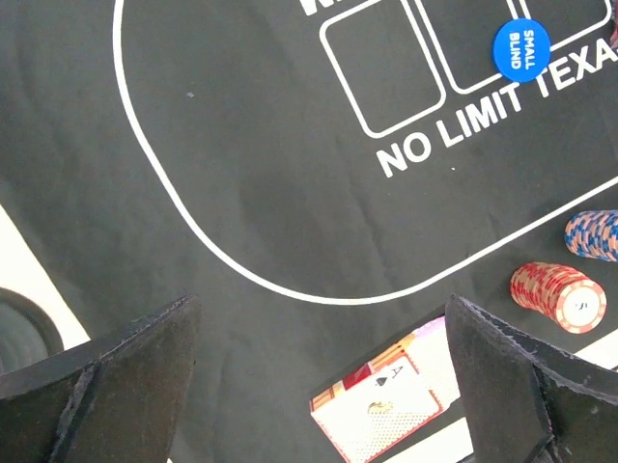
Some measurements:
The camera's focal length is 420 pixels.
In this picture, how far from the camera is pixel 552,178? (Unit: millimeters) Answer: Pixel 552,178 sits about 334 mm away.
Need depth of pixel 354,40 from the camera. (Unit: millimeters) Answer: Estimated at 311 mm.
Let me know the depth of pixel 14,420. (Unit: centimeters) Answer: Somewhere near 6.5 cm.
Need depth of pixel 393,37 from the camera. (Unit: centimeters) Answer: 31.3 cm.
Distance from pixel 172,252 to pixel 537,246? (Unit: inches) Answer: About 11.9 in apart.
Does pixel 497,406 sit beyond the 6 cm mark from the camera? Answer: yes
